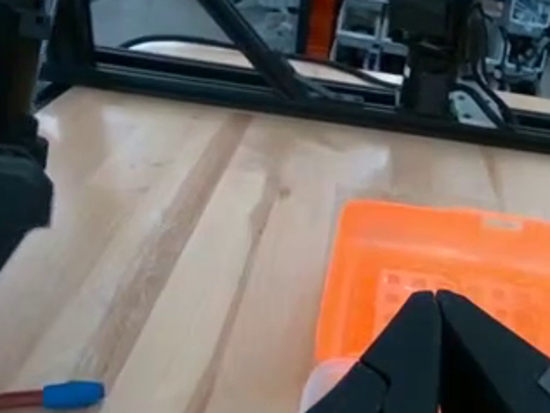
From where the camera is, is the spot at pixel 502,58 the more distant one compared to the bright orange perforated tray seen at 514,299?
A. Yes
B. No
A
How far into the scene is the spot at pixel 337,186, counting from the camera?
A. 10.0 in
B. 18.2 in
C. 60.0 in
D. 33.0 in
B
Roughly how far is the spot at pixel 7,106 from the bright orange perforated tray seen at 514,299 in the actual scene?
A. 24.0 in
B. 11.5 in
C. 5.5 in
B
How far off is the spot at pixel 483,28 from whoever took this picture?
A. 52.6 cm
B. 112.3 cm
A
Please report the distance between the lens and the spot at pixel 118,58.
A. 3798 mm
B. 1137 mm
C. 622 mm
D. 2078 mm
C
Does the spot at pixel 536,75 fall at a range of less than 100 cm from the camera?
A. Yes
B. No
B
